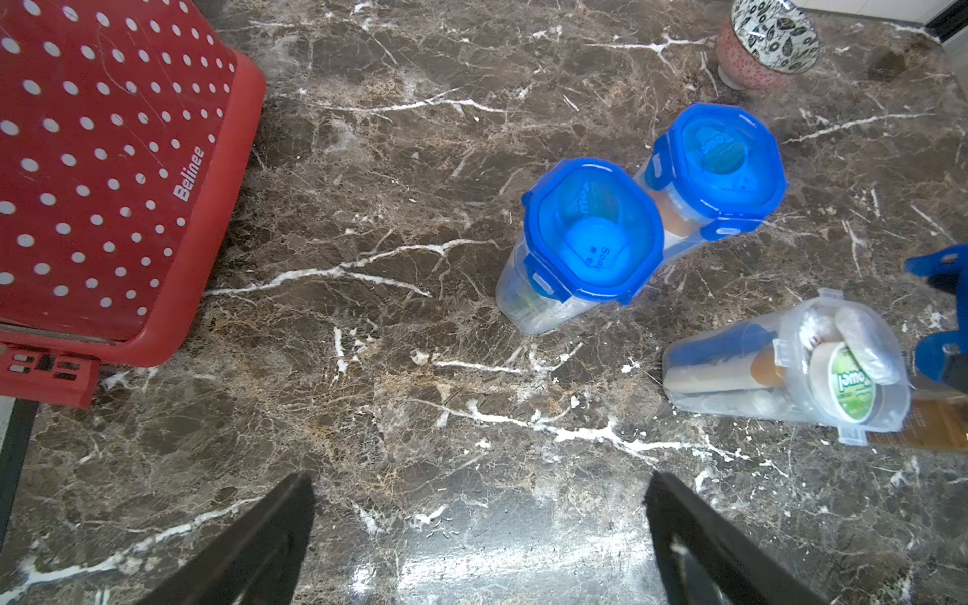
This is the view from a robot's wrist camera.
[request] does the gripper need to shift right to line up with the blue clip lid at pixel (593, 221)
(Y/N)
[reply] Y
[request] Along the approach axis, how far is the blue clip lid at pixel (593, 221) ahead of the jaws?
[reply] 13.4 centimeters
